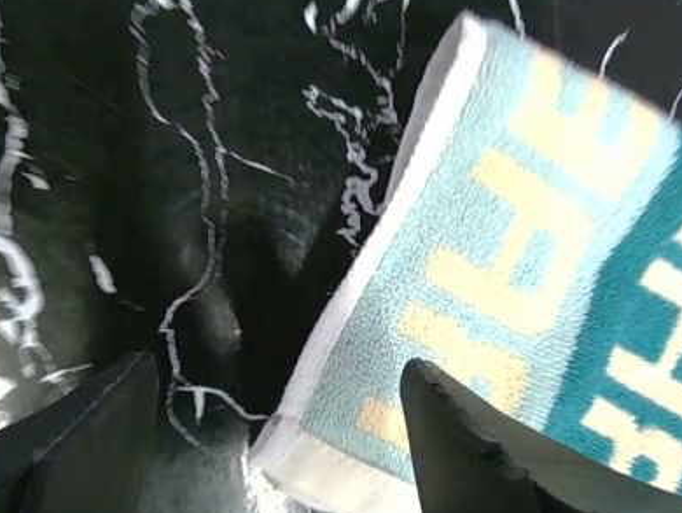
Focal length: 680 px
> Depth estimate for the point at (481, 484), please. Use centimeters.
Approx. 9.3 centimeters.
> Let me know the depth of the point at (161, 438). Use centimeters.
Approx. 17.6 centimeters.
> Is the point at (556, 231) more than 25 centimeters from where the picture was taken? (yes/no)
No.
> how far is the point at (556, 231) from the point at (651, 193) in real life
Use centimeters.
Approx. 2.8 centimeters.
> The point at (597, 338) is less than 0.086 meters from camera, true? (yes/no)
No.
